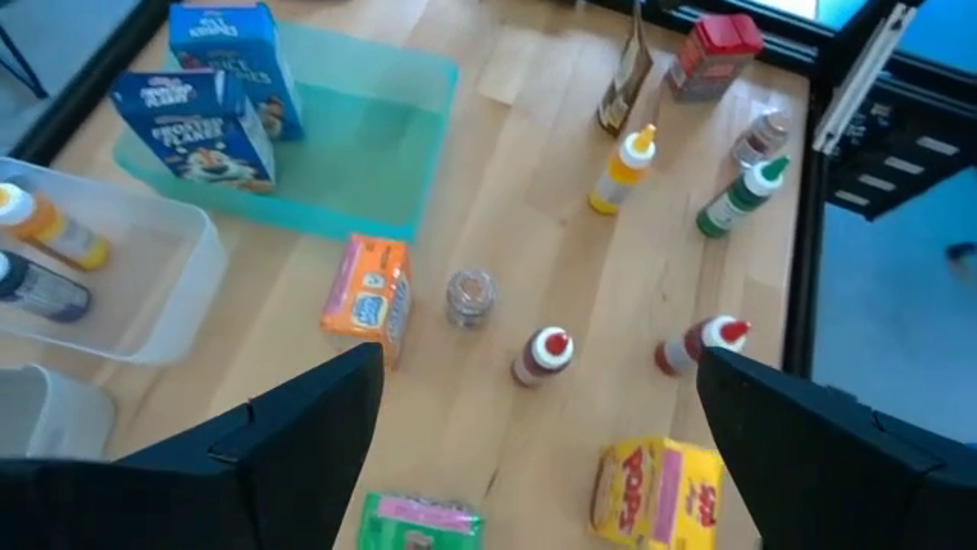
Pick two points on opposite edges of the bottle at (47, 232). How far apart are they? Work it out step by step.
True size ~ 3.5 cm
Edge pixels: (38, 249), (60, 209)
Size in pixels = sqrt((60 - 38)**2 + (249 - 209)**2) = 46 px
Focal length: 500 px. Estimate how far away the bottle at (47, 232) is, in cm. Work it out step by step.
Distance = focal length * true size / size in pixels = 500 * 3.5 / 46 = 38.0 cm
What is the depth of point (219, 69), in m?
0.36
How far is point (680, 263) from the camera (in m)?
0.49
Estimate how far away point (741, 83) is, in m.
0.59
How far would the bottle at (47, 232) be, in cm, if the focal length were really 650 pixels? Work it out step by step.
Distance = focal length * true size / size in pixels = 650 * 3.5 / 46 = 49.5 cm
